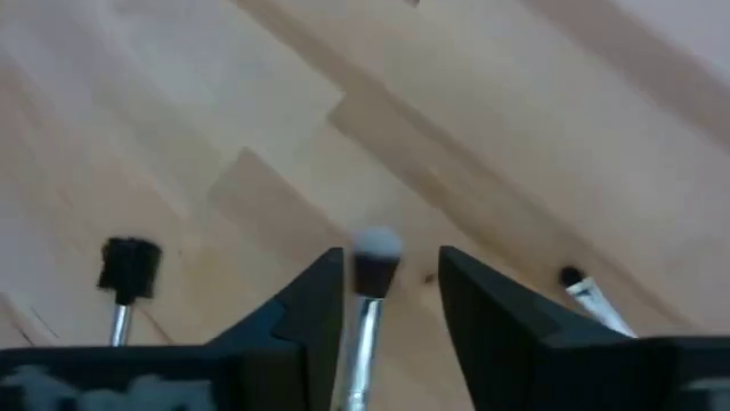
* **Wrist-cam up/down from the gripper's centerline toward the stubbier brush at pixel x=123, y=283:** down
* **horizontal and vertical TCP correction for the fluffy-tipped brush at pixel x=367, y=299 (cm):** 0.9 to the left, 3.2 down
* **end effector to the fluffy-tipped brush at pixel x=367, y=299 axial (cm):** 2.9
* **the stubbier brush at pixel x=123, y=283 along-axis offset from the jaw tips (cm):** 4.6
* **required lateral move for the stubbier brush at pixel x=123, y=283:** left
